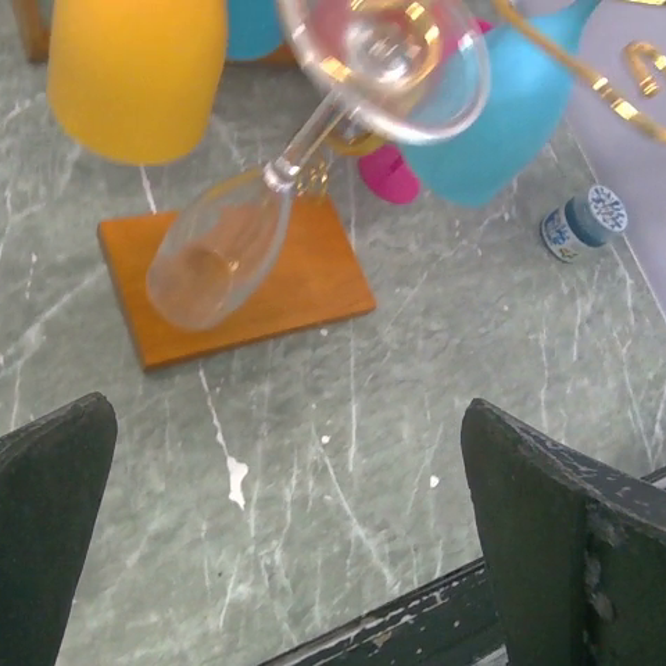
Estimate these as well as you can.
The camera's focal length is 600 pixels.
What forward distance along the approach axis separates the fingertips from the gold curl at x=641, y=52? Still 5.9 inches.
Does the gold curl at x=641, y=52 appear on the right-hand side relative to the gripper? yep
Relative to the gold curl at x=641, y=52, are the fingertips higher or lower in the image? The fingertips are lower in the image.
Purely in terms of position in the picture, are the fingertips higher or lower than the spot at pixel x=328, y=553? The fingertips are higher in the picture.
